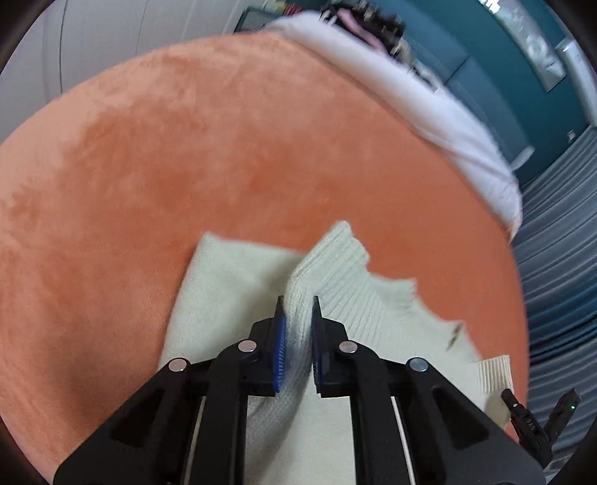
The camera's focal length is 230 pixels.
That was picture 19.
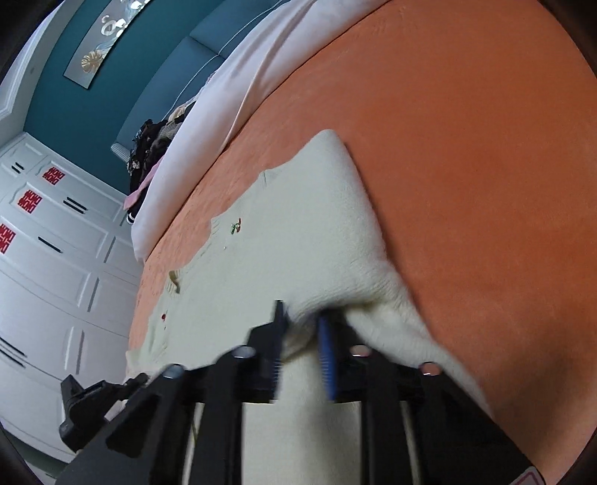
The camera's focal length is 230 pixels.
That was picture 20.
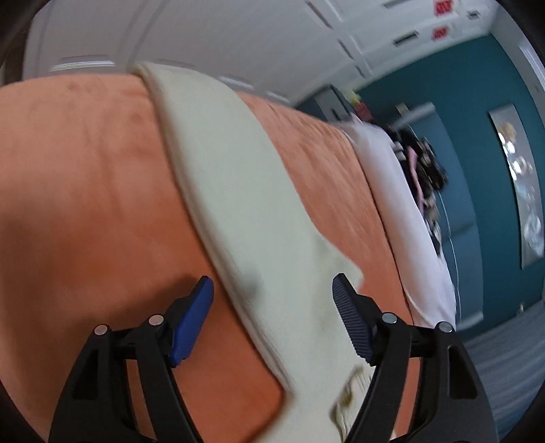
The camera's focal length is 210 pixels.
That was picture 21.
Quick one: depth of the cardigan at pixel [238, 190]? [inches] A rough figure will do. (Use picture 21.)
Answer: 6 in.
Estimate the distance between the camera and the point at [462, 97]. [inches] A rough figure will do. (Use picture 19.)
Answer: 41 in.
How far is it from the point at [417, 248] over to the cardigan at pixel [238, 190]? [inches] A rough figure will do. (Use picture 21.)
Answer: 27 in.
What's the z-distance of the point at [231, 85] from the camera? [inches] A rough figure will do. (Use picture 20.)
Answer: 21 in.
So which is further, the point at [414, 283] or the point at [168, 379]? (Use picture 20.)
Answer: The point at [414, 283].
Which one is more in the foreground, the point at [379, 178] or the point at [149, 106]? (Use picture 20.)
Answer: The point at [379, 178].
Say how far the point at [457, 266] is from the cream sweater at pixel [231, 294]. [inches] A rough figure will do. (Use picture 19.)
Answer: 17 in.
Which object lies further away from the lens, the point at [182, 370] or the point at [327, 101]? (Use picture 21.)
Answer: The point at [327, 101].
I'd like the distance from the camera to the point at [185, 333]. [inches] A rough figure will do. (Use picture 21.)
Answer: 3 in.
